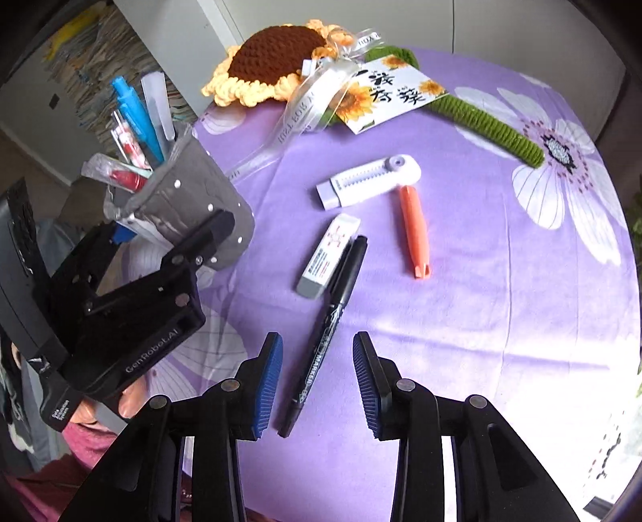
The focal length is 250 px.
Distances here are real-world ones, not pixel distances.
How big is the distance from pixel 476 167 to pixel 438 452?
0.21m

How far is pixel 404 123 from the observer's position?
7.66 inches

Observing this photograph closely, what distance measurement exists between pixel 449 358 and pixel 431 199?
0.11 meters

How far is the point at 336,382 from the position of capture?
141 mm

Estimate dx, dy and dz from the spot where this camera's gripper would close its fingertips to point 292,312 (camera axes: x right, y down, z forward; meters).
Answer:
(-0.018, -0.011, 0.032)

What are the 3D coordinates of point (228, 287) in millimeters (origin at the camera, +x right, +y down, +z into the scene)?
(-68, 10, 178)

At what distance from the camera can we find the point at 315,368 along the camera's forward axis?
0.14 m

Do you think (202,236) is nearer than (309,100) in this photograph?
Yes

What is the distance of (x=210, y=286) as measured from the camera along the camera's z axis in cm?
18.3

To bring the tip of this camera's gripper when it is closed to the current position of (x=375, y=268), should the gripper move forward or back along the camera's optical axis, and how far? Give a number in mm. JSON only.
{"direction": "forward", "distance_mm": 29}

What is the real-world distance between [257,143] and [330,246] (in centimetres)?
15.6

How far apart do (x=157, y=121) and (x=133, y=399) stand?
7.52 inches

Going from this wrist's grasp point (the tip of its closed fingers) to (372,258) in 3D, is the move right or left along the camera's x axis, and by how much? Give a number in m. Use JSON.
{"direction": "right", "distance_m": 0.034}

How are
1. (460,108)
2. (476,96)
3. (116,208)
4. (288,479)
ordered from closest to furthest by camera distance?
(116,208) → (288,479) → (460,108) → (476,96)

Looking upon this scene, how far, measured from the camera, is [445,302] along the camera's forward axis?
140 millimetres

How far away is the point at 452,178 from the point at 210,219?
0.18 metres

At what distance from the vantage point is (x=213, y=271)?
0.19m

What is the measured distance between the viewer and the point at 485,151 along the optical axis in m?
0.17

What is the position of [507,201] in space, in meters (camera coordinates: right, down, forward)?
(0.151, -0.059, 0.150)

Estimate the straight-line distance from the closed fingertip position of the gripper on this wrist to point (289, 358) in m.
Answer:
0.04

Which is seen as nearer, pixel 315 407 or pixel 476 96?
pixel 315 407

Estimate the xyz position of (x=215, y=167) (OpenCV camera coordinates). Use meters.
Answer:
(-0.066, -0.068, 0.137)

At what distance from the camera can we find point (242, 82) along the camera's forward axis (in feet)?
0.72

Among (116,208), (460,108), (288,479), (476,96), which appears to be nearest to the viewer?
(116,208)

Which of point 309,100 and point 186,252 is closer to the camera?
point 186,252

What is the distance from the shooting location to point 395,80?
0.18 meters

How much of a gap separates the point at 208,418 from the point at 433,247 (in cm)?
15.7
